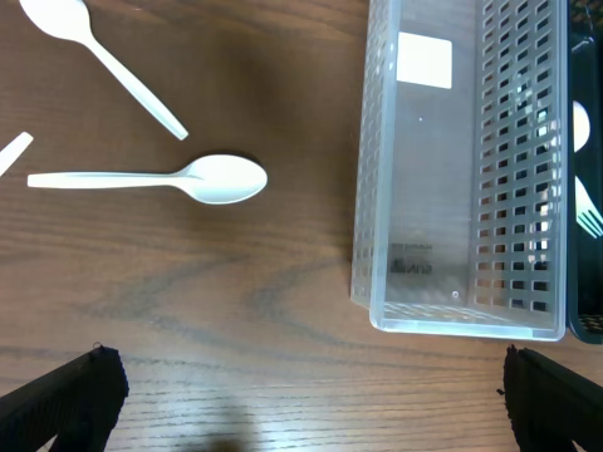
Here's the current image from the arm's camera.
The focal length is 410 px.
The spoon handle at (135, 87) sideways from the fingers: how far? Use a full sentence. The lateral move that lines the hand up with the spoon handle at (135, 87) is 131 mm left.
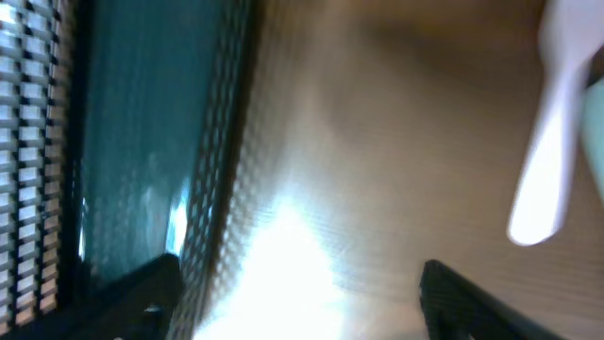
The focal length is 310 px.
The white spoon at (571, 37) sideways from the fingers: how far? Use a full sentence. The lateral move that lines the hand up with the white spoon at (571, 37) is 144 mm right.
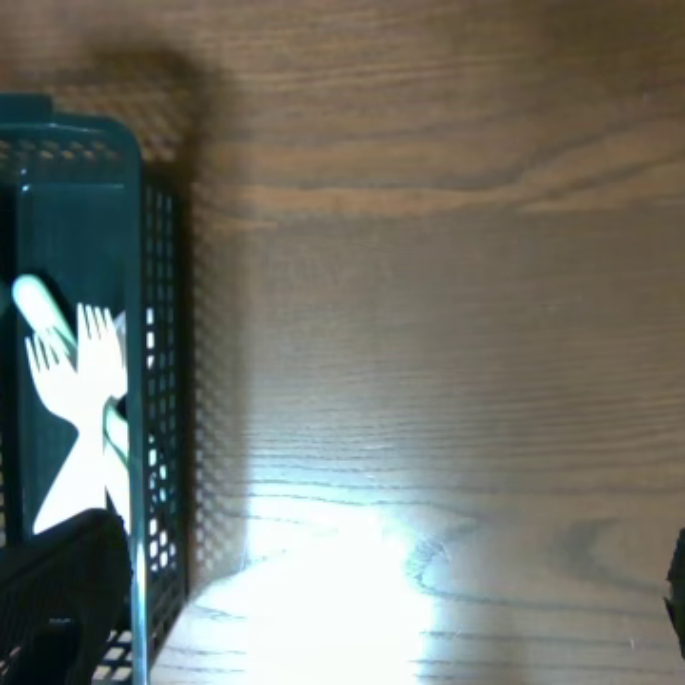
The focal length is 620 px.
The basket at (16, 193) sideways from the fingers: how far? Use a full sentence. The lateral move that lines the hand up with the basket at (16, 193) is 225 mm left.
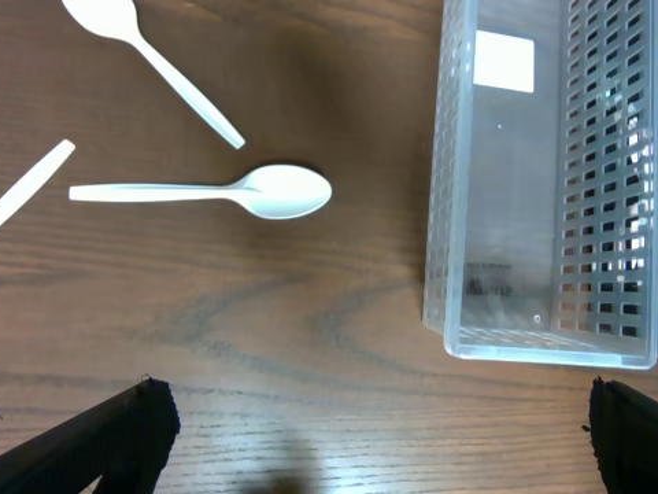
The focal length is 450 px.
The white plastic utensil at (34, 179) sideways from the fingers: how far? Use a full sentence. The lateral move that lines the hand up with the white plastic utensil at (34, 179) is 218 mm left.
